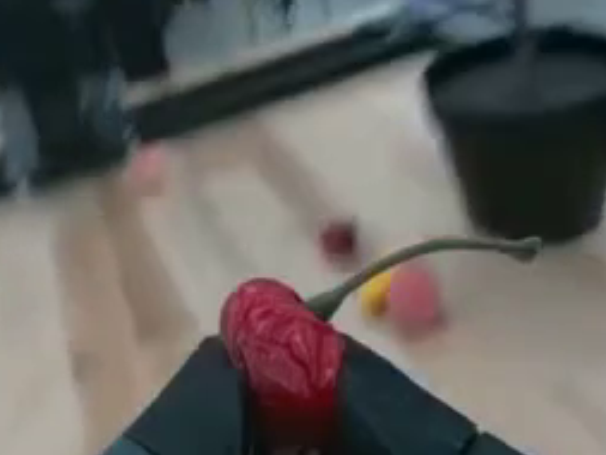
The range from the camera to the spot at pixel (367, 293) is 46.3 centimetres.
The camera sees the spot at pixel (286, 240) at a depth of 54.5 centimetres.
The spot at pixel (73, 314) has a depth from the camera of 51.3 centimetres.
Seen from the camera, the spot at pixel (243, 130) lies further off than the spot at pixel (291, 314) by about 61.7 centimetres.
Between the spot at pixel (597, 77) and the spot at pixel (159, 439), the one closer to the camera is the spot at pixel (159, 439).
